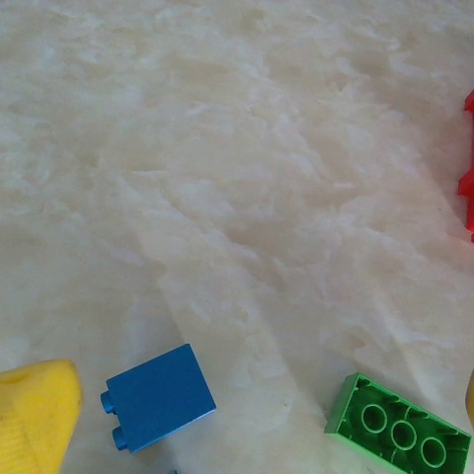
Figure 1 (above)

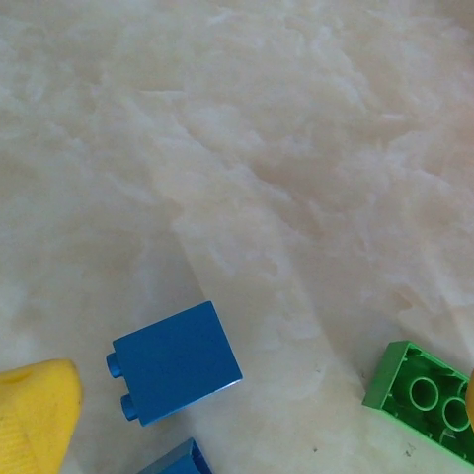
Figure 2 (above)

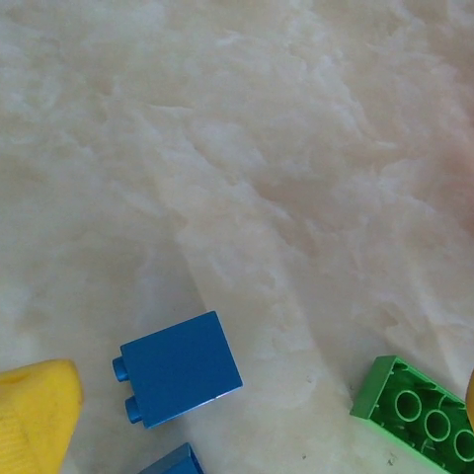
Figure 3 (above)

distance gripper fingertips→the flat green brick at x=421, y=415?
0.114 meters
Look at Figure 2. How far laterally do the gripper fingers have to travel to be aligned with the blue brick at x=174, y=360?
0.036 meters to the left
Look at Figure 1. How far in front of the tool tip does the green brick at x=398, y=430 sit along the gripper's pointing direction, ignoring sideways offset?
0.062 meters
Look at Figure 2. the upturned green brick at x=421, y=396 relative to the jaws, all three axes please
0.063 meters to the right, then 0.060 meters down, then 0.050 meters forward
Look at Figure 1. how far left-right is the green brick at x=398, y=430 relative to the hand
0.062 meters to the right
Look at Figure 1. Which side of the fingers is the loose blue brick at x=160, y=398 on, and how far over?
0.049 meters to the left
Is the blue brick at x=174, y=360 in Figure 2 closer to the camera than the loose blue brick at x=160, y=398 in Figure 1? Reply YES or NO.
YES
